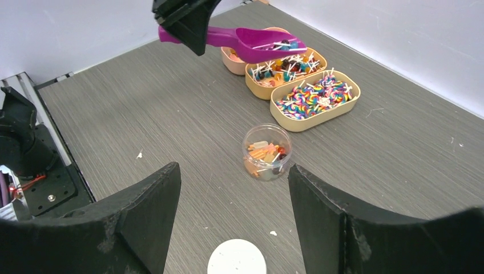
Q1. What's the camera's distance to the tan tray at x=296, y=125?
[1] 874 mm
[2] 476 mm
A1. [2]

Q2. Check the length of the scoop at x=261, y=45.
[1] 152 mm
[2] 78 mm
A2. [1]

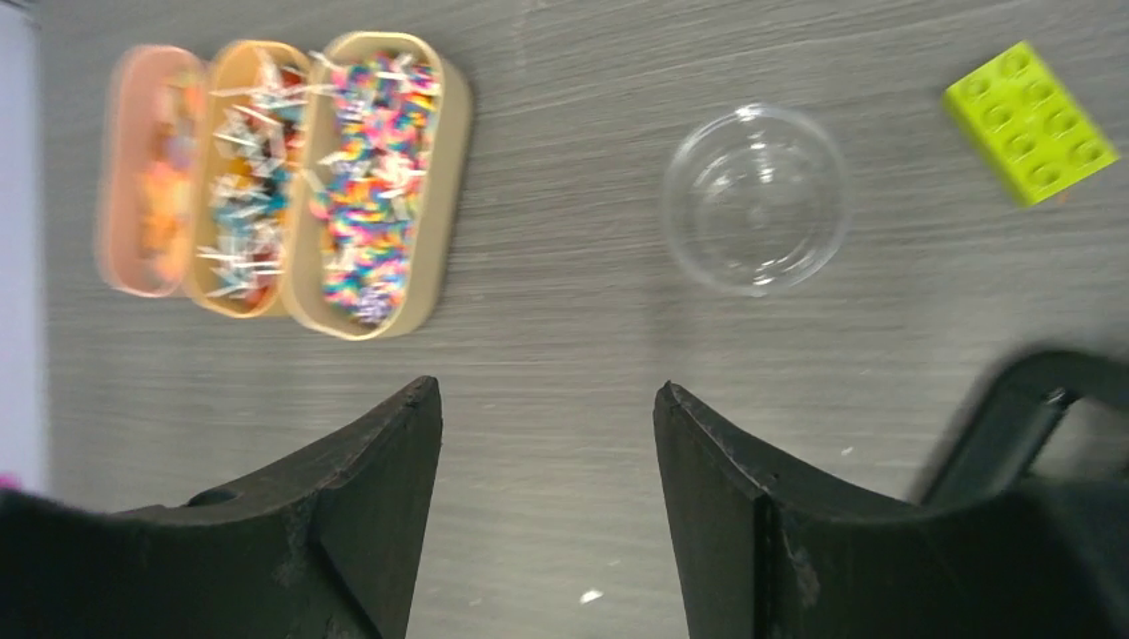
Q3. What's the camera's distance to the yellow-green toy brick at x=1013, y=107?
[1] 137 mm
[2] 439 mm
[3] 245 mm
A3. [3]

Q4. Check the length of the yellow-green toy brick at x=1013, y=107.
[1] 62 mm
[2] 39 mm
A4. [1]

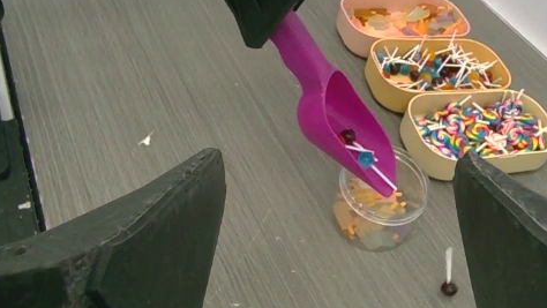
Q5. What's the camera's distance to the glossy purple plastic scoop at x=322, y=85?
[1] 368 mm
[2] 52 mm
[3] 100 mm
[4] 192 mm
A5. [1]

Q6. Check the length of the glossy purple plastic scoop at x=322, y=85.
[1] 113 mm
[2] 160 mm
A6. [2]

